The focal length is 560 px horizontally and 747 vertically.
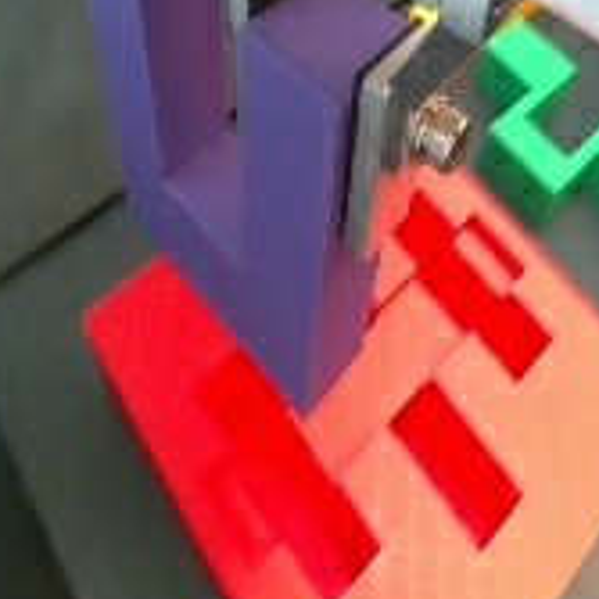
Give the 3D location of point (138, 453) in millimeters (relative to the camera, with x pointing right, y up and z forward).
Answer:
(-94, -67, 324)

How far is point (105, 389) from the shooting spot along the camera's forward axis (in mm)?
340

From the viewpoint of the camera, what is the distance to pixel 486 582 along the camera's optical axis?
0.257 meters

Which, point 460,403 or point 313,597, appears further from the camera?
point 460,403

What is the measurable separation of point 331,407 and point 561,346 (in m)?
0.130

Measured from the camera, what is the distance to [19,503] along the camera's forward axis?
293 millimetres

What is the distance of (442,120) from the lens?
116 millimetres

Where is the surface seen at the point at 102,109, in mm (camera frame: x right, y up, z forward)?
(-137, 99, 383)

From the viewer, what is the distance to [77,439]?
0.325 metres

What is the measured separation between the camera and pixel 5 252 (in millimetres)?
362

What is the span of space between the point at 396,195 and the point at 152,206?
0.111 m

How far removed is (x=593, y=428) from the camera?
0.292m

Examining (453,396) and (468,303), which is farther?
(468,303)

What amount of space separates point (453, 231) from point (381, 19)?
223 mm

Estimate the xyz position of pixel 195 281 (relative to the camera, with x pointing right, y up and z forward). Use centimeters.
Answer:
(-3.9, 0.5, 21.2)

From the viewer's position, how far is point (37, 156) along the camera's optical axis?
365mm

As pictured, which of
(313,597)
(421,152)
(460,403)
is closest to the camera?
(421,152)

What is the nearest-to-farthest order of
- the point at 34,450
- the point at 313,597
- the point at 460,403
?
1. the point at 313,597
2. the point at 460,403
3. the point at 34,450

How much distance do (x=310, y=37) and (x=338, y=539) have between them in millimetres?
219

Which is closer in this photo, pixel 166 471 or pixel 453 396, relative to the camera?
pixel 166 471

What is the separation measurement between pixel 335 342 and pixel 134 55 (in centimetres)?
9.2

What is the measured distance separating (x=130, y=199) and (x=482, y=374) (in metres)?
0.191

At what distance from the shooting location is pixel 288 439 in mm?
308
